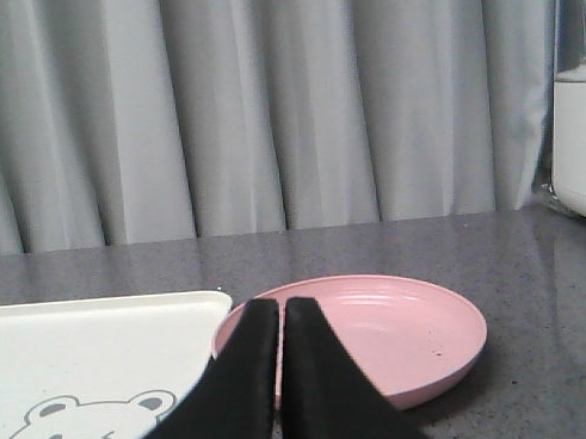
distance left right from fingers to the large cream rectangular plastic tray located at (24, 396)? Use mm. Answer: left by 186
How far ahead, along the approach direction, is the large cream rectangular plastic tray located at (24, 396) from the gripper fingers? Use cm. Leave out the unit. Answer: 25.5
